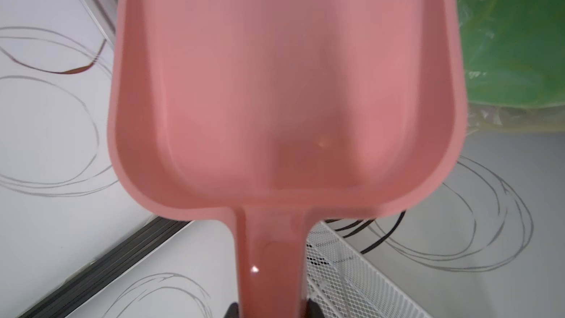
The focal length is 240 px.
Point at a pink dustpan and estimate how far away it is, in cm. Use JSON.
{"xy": [288, 113], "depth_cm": 12.1}
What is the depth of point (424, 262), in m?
0.302
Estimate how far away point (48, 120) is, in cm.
29.2
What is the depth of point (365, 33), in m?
0.113
